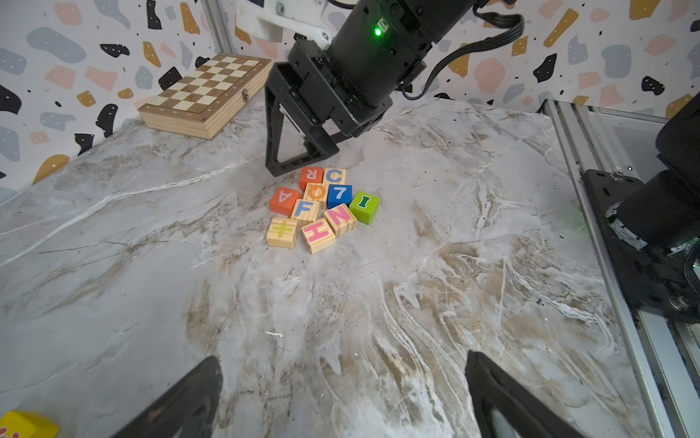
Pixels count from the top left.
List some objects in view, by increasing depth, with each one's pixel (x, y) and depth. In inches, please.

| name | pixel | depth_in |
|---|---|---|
| wooden letter block | [318, 235] | 10.8 |
| wooden letter block | [282, 233] | 10.8 |
| wooden letter block | [341, 221] | 11.3 |
| wooden letter block | [306, 212] | 11.5 |
| green letter block | [364, 206] | 11.5 |
| wooden letter block | [283, 202] | 11.9 |
| blue number block | [338, 195] | 12.2 |
| wooden letter block | [318, 192] | 12.2 |
| wooden chessboard box | [199, 104] | 15.9 |

